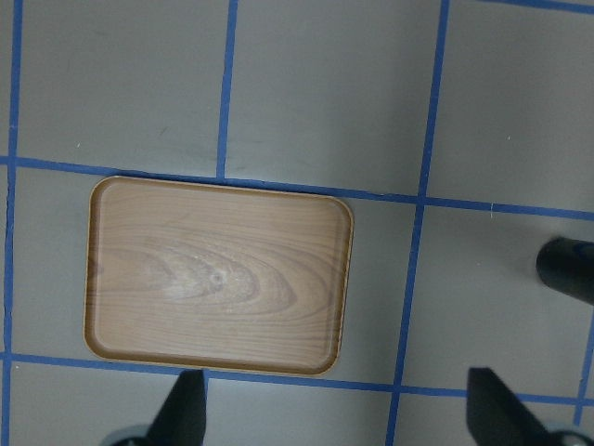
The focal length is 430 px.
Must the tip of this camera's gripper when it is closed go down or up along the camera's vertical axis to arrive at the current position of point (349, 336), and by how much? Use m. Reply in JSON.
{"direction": "down", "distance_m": 0.085}

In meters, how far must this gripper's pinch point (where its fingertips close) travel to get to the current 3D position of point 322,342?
0.39

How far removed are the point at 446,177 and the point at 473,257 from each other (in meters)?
0.11

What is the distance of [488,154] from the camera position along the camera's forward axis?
51.9 centimetres

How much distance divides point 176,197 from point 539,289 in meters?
0.46

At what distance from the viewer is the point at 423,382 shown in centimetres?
54.8

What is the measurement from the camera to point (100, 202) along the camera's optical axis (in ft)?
1.67

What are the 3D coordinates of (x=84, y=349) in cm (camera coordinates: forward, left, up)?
(53.1, 26.8, -15.8)

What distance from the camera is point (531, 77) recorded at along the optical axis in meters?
0.51

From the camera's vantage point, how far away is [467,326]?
0.54 metres

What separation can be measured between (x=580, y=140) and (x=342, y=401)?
43.7 centimetres

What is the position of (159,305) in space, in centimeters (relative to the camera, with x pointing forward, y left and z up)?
(52.6, 17.4, -10.2)

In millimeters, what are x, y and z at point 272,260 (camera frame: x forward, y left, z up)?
(524, 35, -47)

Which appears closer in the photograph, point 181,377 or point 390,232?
point 181,377

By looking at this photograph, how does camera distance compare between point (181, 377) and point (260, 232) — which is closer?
point (181, 377)

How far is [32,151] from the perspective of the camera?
19.82 inches

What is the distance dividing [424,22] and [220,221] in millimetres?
335

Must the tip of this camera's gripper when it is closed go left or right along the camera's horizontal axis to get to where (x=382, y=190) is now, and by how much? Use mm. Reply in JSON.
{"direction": "right", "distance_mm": 87}

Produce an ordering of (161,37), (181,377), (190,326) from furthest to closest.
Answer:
(190,326), (161,37), (181,377)

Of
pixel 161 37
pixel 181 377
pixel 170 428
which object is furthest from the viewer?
pixel 161 37

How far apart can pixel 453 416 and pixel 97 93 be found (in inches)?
23.36

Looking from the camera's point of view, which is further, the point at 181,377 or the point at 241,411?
the point at 241,411

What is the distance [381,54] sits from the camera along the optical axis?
1.650 feet

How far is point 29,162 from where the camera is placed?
50.5 centimetres

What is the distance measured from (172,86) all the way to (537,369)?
575mm

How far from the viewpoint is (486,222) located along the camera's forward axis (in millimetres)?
529

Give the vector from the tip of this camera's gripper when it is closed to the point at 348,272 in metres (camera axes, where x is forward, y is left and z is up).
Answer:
(0.365, -0.046, -0.003)
